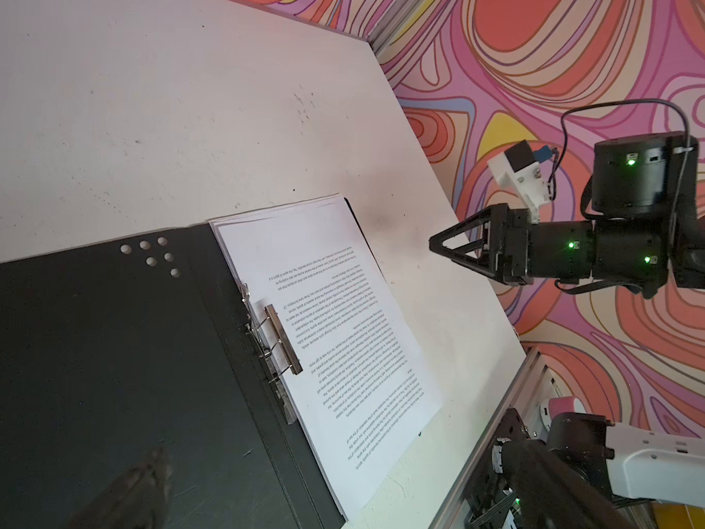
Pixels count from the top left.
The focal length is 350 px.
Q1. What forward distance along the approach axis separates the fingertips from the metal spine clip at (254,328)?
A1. Still 8.8 inches.

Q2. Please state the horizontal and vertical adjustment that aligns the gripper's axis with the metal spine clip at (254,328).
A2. Move the gripper 3.3 inches left and 4.6 inches down.

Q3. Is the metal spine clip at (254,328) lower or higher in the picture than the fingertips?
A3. In the picture, the metal spine clip at (254,328) appears higher than the fingertips.

